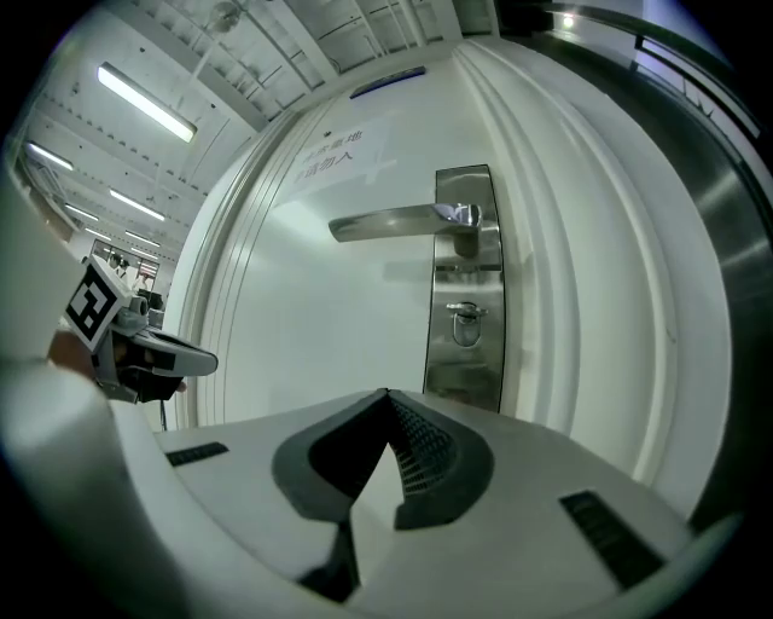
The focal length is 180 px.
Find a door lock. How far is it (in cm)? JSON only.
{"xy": [468, 314], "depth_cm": 15.9}
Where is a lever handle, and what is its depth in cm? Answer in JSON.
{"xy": [457, 220], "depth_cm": 12.5}
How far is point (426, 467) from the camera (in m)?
0.068
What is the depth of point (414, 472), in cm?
7.6
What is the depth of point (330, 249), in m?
0.262
